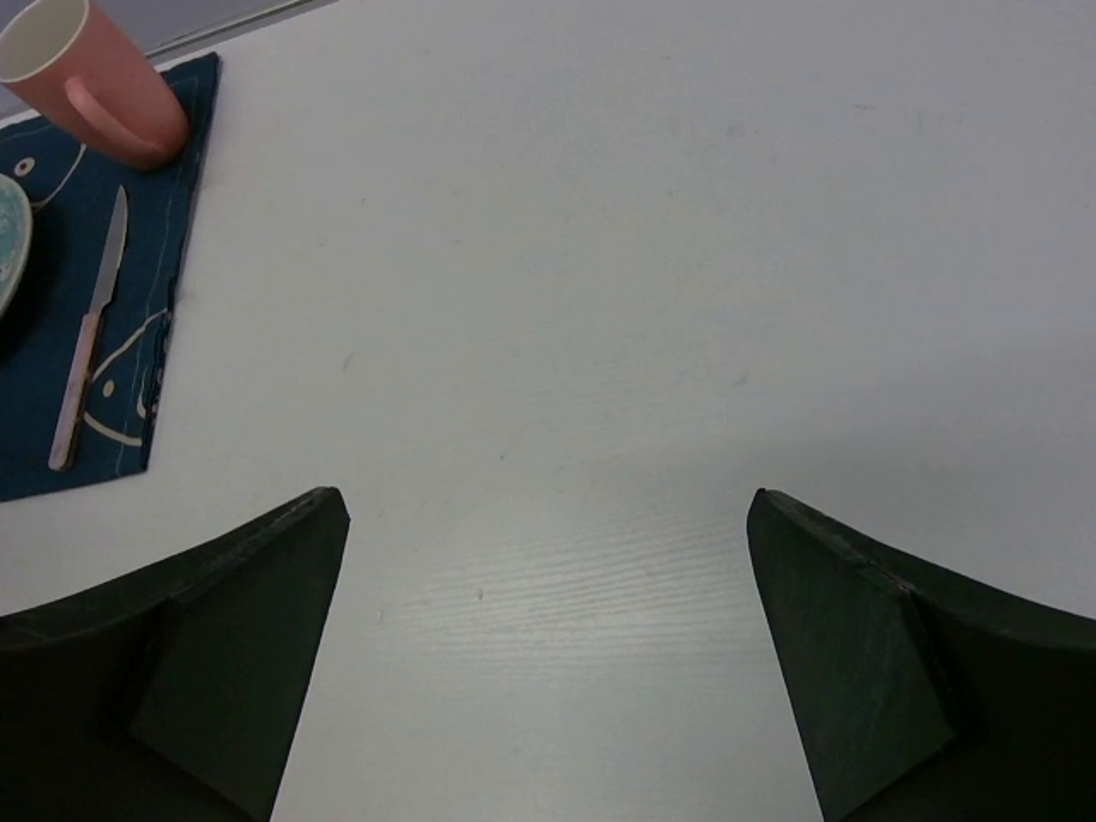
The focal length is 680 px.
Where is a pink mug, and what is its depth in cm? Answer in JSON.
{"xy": [71, 60], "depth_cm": 42.8}
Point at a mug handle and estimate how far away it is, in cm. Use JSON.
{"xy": [77, 93], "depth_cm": 43.5}
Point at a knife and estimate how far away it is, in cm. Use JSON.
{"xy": [62, 449], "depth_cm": 42.5}
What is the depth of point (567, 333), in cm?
35.3
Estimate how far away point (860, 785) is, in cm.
9.5
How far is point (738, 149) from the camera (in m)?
0.364
